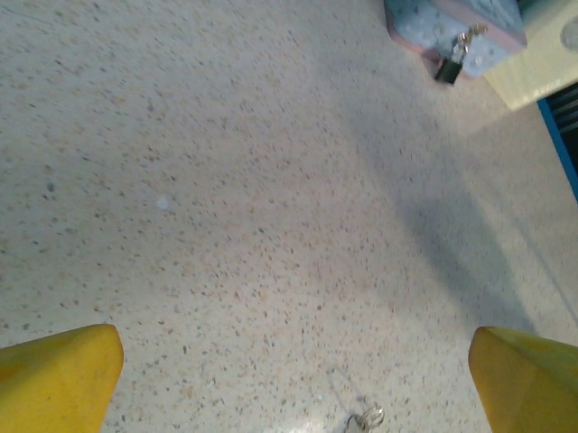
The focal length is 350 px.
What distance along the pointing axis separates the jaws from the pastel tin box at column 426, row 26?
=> 15.9 in
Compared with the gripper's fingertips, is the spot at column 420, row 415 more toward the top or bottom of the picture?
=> bottom
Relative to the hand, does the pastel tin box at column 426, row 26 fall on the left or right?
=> right
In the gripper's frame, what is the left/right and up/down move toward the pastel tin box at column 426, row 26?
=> 6.1 in right, then 3.4 in up
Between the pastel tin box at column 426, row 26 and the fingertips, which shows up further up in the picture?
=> the pastel tin box at column 426, row 26
